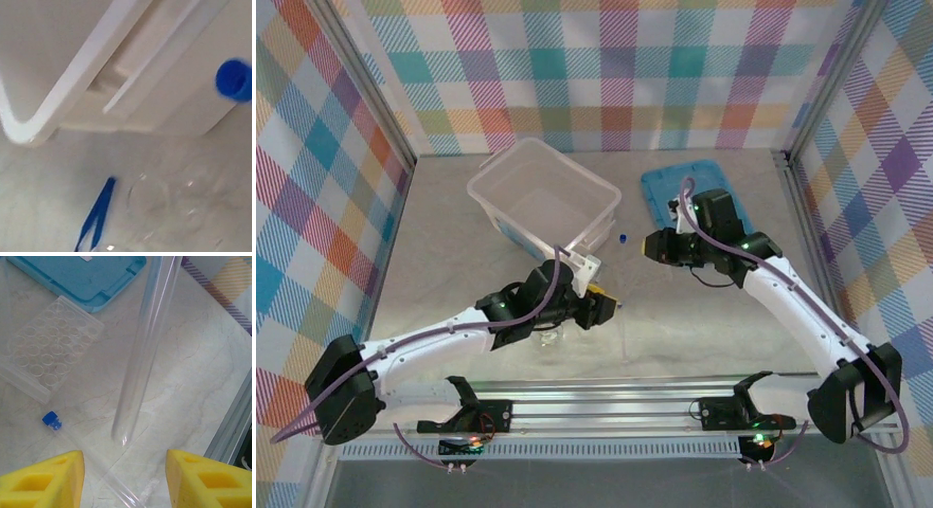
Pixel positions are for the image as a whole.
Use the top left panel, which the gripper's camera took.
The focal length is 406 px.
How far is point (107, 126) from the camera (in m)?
0.277
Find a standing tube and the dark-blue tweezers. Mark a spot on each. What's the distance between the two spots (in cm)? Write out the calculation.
Standing tube: at (241, 81), depth ≈ 15.2 cm
Dark-blue tweezers: at (95, 214), depth ≈ 45.5 cm
Offset across the image ≈ 15.0 cm
Depth offset = 45.5 - 15.2 = 30.3 cm
Distance = √(offset across the image² + depth offset²) = √(15.0² + 30.3²) = 33.8 cm
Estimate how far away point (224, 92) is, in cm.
15.4
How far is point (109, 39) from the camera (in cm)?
19.7
